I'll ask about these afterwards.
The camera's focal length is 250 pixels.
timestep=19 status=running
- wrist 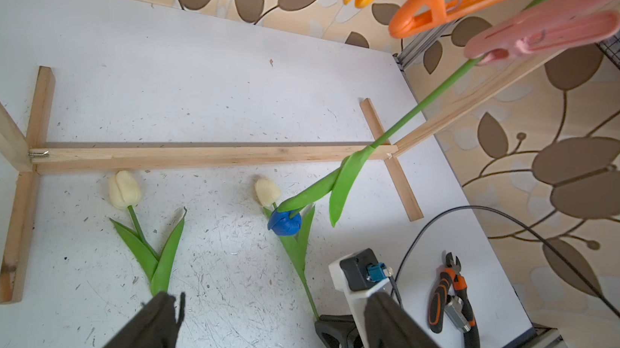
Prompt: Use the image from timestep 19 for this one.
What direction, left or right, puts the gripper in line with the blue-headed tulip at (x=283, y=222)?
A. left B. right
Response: B.

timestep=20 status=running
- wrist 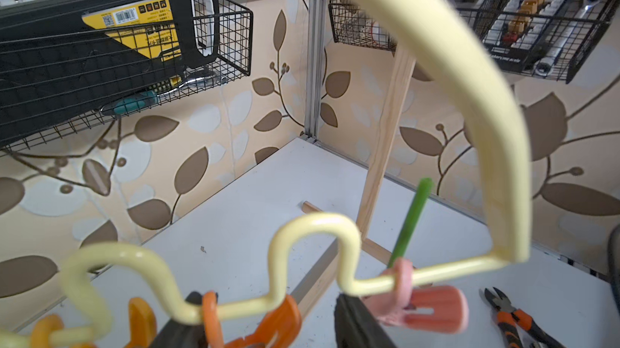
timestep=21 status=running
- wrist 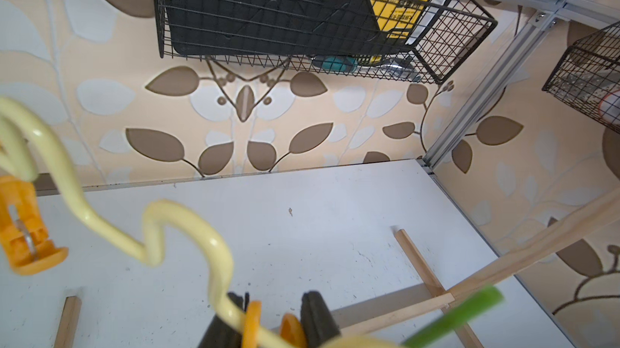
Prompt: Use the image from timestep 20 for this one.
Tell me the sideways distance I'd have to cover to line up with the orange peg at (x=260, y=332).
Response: Left 0.005 m.

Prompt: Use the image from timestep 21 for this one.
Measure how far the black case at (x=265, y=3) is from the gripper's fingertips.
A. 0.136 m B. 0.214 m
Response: B.

